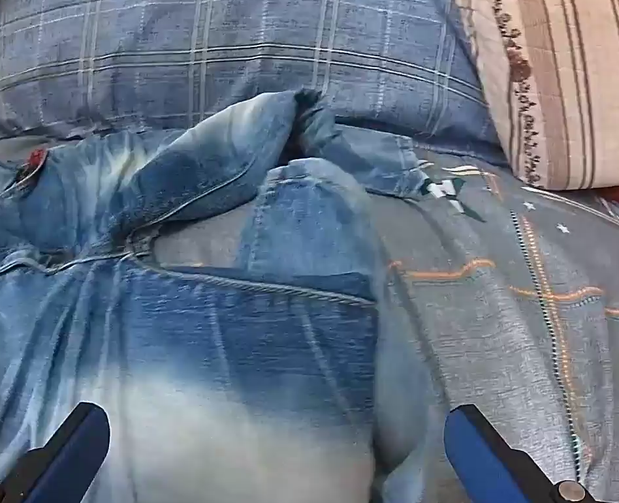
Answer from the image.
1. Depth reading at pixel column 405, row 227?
About 34 centimeters.
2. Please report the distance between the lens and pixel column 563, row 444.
About 19 centimeters.
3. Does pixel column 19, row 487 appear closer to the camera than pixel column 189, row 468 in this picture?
Yes.
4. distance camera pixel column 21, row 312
About 20 centimeters.
